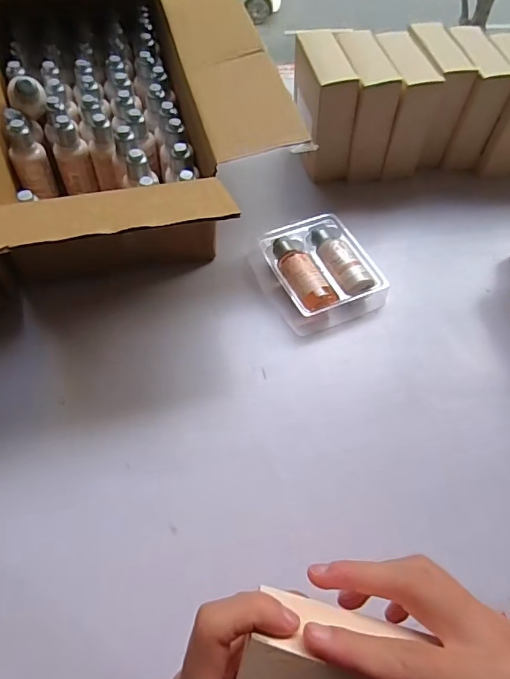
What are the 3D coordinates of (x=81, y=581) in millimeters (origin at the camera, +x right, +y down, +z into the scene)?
(-106, 149, 287)

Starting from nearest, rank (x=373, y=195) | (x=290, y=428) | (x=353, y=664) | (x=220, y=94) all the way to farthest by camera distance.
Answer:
(x=353, y=664), (x=290, y=428), (x=220, y=94), (x=373, y=195)

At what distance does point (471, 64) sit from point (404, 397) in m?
0.315

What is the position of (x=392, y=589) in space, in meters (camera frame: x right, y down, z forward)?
(0.061, 0.111, 0.207)

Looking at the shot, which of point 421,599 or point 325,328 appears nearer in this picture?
point 421,599

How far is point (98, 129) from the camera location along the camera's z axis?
404 millimetres

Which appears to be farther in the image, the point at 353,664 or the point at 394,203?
the point at 394,203

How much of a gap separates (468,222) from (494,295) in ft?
0.345

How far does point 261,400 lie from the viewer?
35.9cm

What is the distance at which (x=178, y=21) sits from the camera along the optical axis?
17.56 inches

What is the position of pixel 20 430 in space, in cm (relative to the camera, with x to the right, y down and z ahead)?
(-16.8, 6.6, 33.6)

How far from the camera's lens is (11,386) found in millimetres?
348

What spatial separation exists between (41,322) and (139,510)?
170 mm

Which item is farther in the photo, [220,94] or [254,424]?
[220,94]

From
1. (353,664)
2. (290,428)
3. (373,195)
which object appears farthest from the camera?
(373,195)

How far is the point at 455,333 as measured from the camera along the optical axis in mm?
401

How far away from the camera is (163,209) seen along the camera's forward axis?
28.9 centimetres

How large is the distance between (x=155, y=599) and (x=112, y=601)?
0.084 ft

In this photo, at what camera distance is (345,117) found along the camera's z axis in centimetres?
43.7

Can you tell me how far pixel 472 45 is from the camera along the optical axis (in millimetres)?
453

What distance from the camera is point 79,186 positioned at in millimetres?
434

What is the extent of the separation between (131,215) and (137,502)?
185mm

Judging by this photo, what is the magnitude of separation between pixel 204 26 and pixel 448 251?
12.36 inches
